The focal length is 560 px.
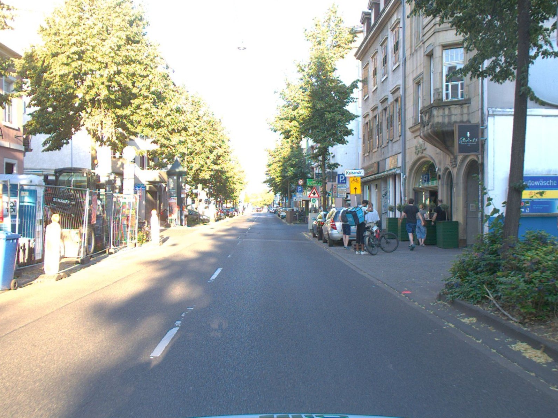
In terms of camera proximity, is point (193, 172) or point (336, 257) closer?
point (336, 257)

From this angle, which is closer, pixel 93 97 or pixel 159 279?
pixel 159 279

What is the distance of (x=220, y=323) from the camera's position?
748cm

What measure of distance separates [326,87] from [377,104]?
342cm

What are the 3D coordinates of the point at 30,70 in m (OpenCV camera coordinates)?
(-10.34, -5.49, 23.34)

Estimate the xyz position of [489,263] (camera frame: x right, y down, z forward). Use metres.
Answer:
(3.31, 0.81, 8.89)

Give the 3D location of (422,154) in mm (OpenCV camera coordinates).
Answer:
(6586, -2370, 25892)

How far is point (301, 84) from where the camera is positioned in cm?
3306

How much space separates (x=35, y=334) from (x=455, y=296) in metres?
6.07

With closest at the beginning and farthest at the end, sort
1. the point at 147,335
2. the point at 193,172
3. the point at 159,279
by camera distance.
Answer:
the point at 147,335, the point at 159,279, the point at 193,172

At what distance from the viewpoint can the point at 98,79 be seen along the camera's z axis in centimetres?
2263

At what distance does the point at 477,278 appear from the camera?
882cm

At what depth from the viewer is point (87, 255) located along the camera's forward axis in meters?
16.0

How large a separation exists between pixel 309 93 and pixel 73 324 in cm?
2675

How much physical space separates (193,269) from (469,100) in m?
12.0

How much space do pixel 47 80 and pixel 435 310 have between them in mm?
20035

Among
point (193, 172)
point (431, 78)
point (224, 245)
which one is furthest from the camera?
point (193, 172)

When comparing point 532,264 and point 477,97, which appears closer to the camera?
point 532,264

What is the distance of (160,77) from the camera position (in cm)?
2382

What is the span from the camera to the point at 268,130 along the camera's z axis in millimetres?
34022

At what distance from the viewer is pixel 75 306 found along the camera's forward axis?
8993mm

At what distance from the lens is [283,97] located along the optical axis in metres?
33.8

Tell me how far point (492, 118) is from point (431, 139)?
3480mm
